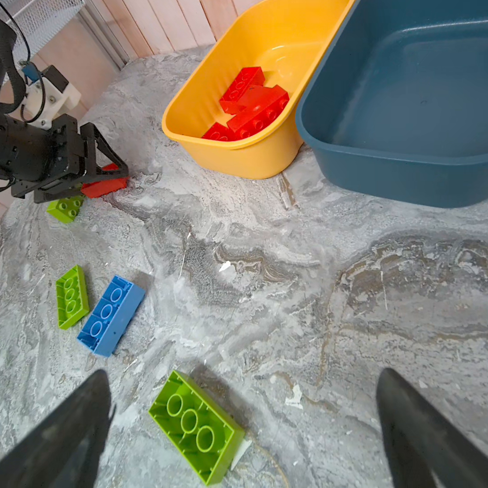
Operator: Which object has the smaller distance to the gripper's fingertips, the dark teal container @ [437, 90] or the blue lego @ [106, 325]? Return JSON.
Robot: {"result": "blue lego"}
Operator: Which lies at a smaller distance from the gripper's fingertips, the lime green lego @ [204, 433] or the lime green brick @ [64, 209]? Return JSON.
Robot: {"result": "lime green lego"}
